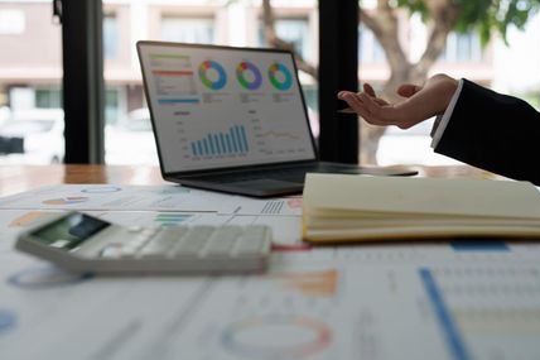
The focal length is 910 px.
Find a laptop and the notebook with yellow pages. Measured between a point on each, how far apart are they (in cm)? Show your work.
Laptop: pixel (234, 119), depth ≈ 110.8 cm
Notebook with yellow pages: pixel (424, 209), depth ≈ 75.1 cm
Gap in the image plane ≈ 21.2 cm
Depth gap = 110.8 - 75.1 = 35.7 cm
Straight-line distance = √(gap in the image plane² + depth gap²) = √(21.2² + 35.7²) = 41.5 cm
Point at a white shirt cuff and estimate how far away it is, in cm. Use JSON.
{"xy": [444, 118], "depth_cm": 88.4}
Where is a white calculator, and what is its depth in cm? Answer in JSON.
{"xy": [148, 246], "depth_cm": 67.5}
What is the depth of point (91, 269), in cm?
65.1
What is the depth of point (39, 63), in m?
1.546
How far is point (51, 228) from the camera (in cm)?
69.0
